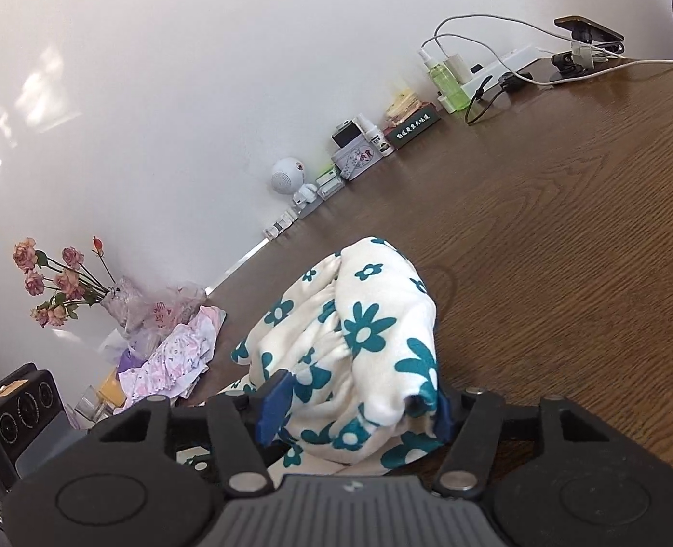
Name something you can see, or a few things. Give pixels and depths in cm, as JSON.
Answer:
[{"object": "crumpled pink-patterned cloth", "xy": [177, 354], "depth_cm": 48.1}]

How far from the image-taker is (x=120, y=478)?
0.05 metres

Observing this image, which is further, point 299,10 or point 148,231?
point 148,231

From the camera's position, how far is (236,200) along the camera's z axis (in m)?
0.86

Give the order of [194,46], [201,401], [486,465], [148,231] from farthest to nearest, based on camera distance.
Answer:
[148,231], [194,46], [201,401], [486,465]

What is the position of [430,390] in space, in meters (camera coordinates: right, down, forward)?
(0.029, 0.036, 0.104)

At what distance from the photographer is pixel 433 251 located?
264 millimetres

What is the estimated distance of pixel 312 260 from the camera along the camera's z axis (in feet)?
1.56

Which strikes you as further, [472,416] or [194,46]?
[194,46]

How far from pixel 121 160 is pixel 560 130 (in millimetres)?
992

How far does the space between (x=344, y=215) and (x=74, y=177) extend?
915mm

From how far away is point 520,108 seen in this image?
36.6 centimetres

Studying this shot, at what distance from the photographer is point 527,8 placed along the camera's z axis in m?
0.52

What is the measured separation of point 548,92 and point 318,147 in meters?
0.52

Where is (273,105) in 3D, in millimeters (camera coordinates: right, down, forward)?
(-143, -369, 727)

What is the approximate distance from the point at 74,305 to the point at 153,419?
3.819 ft

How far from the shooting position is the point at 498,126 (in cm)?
36.6

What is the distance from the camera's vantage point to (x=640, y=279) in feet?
0.37
